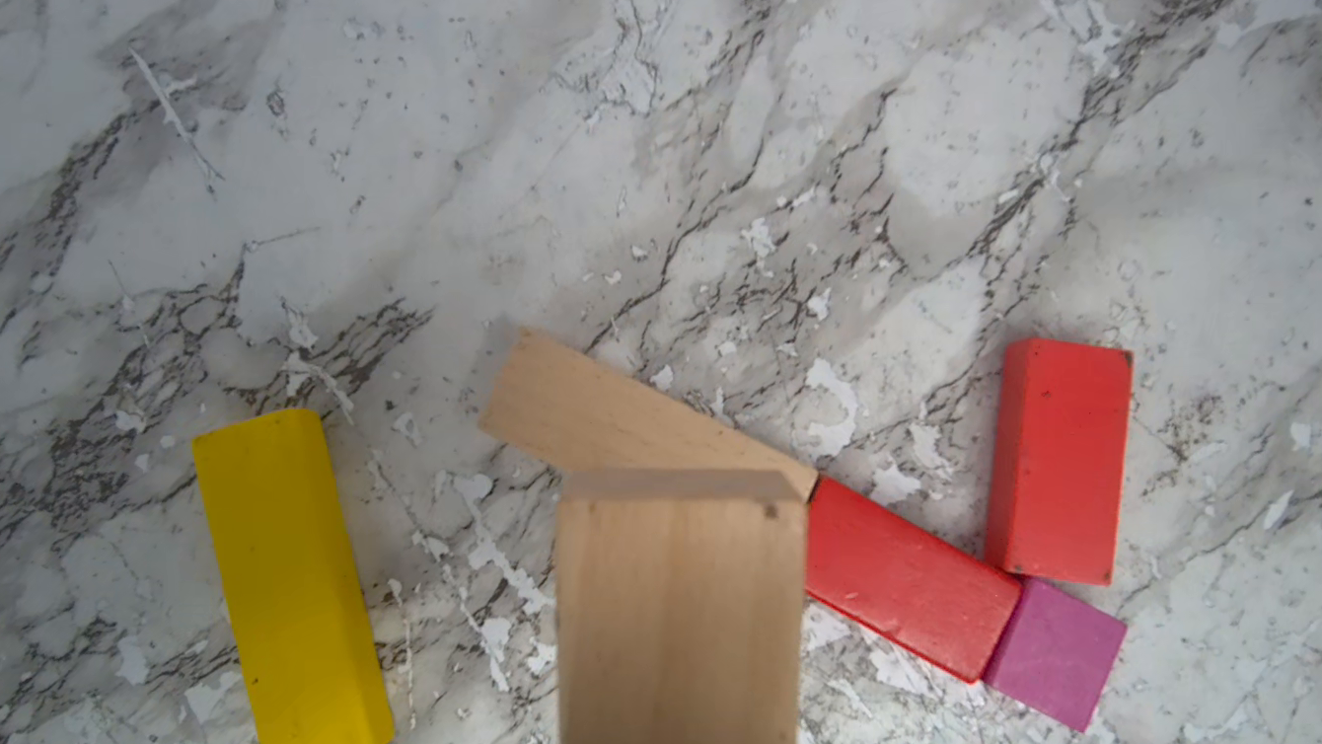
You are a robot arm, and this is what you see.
The magenta cube width? No need to be exact.
Answer:
0.03 meters, roughly.
How far off is the magenta cube from whoever took this picture? No need to be exact.
Answer:
Close to 0.18 meters.
